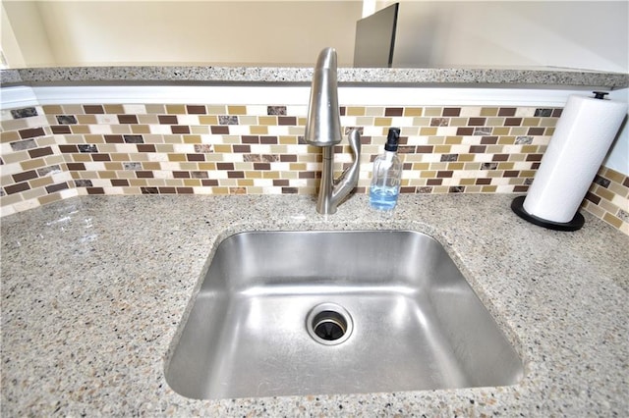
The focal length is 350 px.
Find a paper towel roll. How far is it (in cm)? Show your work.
Pixel: (573, 157)
Endpoints: (542, 218), (603, 100)
Size in the image = sqrt((603 - 542)**2 + (218 - 100)**2) = 133 px
Actual size ~ 26.6 cm
Depth = focal length * actual size / size in the image = 350 * 26.6 / 133 = 70.0 cm
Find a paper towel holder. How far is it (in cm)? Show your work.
Pixel: (543, 222)
Endpoints: (511, 208), (581, 227)
Size in the image = sqrt((581 - 511)**2 + (227 - 208)**2) = 73 px
Actual size ~ 15.8 cm
Depth = focal length * actual size / size in the image = 350 * 15.8 / 73 = 75.8 cm
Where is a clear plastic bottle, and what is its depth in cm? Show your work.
Pixel: (386, 175)
Endpoints: (381, 210), (394, 128)
Size in the image = sqrt((394 - 381)**2 + (210 - 128)**2) = 83 px
Actual size ~ 20.1 cm
Depth = focal length * actual size / size in the image = 350 * 20.1 / 83 = 84.8 cm
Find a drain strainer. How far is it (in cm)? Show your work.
Pixel: (329, 324)
Endpoints: (306, 319), (352, 330)
Size in the image = sqrt((352 - 306)**2 + (330 - 319)**2) = 47 px
Actual size ~ 10.5 cm
Depth = focal length * actual size / size in the image = 350 * 10.5 / 47 = 78.2 cm
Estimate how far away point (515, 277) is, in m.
0.618
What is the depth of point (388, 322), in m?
0.755
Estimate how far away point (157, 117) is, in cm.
77.3
